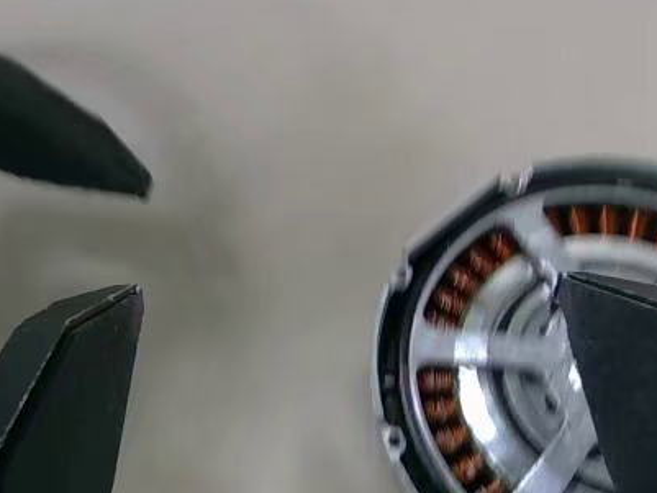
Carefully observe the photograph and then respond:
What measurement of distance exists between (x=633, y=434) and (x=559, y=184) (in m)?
0.076

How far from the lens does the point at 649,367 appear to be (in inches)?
3.26

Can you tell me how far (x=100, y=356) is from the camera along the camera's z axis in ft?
0.265

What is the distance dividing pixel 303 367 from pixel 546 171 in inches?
2.86

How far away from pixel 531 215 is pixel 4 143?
0.123 metres

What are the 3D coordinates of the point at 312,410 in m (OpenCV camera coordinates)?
(-0.004, 0.038, 0.153)

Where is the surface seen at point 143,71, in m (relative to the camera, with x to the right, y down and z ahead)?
(-0.059, -0.056, 0.203)

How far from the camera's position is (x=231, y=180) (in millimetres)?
179

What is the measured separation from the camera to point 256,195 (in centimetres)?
17.6

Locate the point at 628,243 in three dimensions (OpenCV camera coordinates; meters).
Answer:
(0.064, -0.001, 0.145)

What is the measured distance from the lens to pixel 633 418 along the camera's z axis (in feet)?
0.284

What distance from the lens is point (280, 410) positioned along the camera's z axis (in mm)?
153

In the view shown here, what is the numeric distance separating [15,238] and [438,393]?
120 mm

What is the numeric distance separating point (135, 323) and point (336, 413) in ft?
0.223

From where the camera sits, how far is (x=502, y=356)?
144 millimetres

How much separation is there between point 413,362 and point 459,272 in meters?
0.023

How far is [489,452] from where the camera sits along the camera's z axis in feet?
0.456

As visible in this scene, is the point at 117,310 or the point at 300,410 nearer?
the point at 117,310

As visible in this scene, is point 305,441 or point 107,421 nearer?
point 107,421

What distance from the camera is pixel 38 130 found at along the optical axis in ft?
0.474

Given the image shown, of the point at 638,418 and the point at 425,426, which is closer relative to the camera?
the point at 638,418
